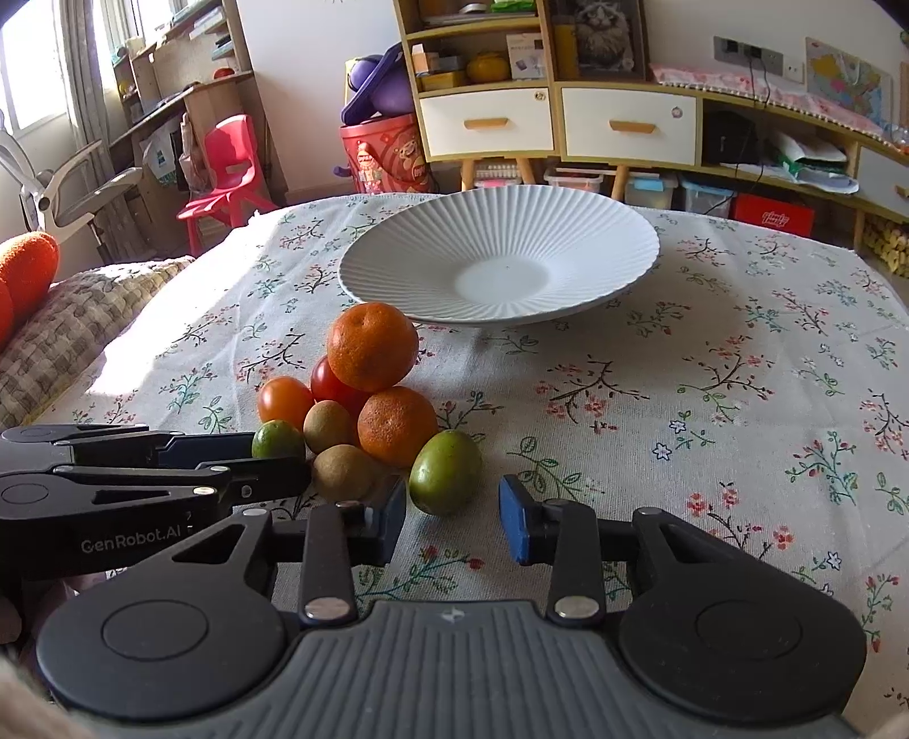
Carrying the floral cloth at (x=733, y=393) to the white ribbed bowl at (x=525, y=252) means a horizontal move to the left in the frame.
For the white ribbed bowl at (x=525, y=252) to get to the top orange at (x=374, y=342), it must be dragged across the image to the left.
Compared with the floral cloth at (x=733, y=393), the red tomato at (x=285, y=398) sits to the left in the photo.
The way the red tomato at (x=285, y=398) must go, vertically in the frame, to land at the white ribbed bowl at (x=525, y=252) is up.
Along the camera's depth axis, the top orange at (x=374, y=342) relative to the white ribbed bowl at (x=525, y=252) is closer.
